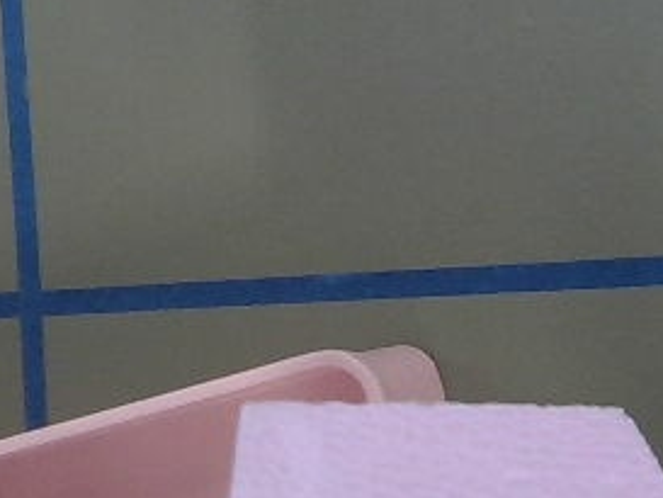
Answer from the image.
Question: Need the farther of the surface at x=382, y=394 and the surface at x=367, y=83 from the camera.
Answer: the surface at x=367, y=83

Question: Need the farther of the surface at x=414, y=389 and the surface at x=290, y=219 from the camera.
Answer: the surface at x=290, y=219

